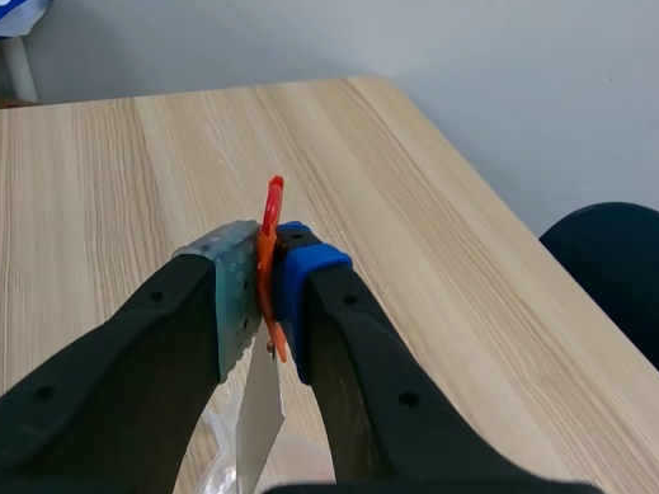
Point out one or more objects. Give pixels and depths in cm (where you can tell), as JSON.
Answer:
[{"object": "sheet", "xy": [259, 423]}, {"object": "dark chair", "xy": [638, 283], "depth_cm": 51.1}]

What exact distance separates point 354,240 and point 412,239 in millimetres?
64

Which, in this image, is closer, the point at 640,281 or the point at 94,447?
the point at 94,447

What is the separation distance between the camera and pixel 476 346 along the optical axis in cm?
46.0

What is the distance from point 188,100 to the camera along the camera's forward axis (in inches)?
26.07

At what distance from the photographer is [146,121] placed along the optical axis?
61.8 centimetres

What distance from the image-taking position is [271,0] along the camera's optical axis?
0.730m

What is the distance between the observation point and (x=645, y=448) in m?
0.414

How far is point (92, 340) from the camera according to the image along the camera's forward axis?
74 mm

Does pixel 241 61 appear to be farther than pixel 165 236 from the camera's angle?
Yes

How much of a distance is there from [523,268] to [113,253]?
0.420 m

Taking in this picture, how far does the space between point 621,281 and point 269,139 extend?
0.430 m

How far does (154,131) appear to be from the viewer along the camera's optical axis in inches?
23.86

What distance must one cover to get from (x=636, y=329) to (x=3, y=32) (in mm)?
882

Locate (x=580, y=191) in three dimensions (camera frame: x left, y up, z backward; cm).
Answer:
(-41.9, 9.4, -83.3)

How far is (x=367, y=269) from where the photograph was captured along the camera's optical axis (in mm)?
503

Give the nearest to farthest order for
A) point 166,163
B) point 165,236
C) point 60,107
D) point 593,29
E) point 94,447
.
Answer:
point 94,447
point 165,236
point 166,163
point 60,107
point 593,29

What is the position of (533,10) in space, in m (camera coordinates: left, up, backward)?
(-0.278, 0.321, -0.665)
